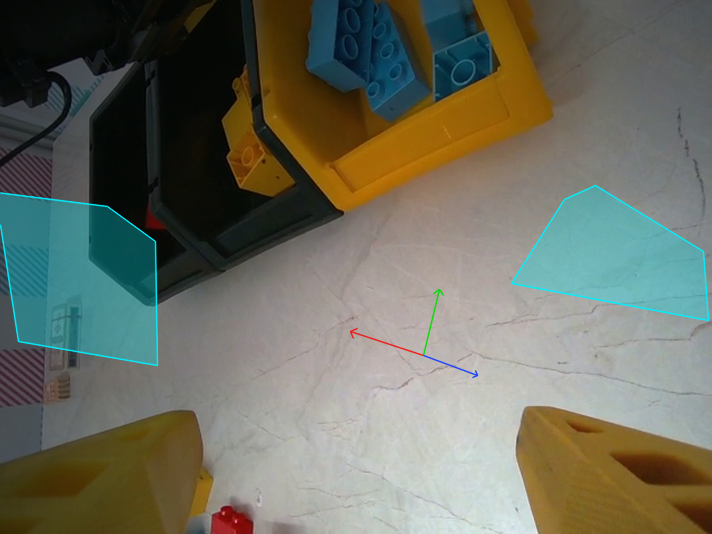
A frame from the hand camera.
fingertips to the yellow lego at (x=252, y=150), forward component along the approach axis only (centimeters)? Roughly 23.2 centimeters ahead of the tips.
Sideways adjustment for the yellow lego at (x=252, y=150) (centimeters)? Maybe 7.0 centimeters to the left.
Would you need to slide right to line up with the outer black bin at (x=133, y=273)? No.
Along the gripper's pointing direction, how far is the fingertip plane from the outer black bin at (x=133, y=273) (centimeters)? Looks like 28.0 centimeters.
